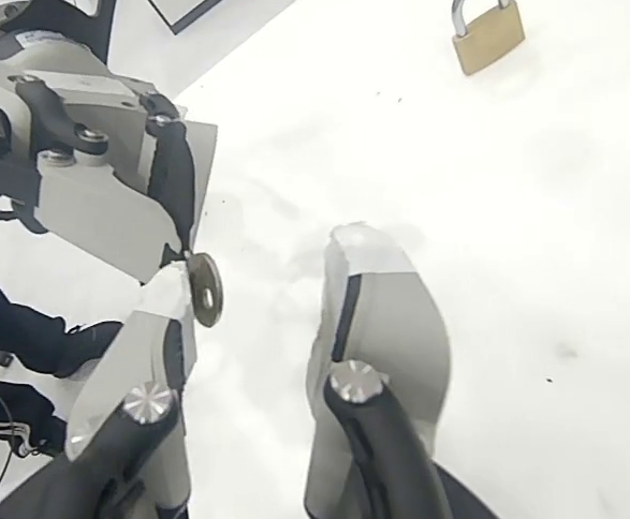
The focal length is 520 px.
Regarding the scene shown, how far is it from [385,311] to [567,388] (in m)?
0.199

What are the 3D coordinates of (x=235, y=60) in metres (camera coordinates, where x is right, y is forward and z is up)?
(-0.080, 0.541, 0.212)

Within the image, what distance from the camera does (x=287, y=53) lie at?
50.6 cm

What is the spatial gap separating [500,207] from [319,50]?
0.251 meters

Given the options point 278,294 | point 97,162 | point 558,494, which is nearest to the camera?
point 97,162

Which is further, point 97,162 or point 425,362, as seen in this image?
point 97,162

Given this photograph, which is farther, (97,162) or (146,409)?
(97,162)

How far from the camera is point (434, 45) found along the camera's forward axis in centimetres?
42.1

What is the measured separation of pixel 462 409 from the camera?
275mm

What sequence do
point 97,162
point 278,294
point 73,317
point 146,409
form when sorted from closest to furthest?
point 146,409 < point 97,162 < point 278,294 < point 73,317

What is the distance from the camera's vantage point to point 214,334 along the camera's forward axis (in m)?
0.374

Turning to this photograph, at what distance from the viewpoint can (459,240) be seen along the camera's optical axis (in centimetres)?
32.5

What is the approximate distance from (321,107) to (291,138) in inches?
1.42

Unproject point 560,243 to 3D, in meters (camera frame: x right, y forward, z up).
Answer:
(0.130, 0.298, 0.009)

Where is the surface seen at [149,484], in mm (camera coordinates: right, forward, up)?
(-27, 83, -38)

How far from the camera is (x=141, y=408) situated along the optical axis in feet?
0.283

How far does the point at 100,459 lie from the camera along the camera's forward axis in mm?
77

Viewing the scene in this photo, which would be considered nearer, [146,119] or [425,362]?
[425,362]

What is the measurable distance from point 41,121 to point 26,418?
1.331 metres

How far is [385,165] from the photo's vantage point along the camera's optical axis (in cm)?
38.1

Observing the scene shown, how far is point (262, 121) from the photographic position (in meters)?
0.472

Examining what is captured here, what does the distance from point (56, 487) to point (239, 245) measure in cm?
34.2

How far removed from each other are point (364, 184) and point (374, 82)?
10.4cm
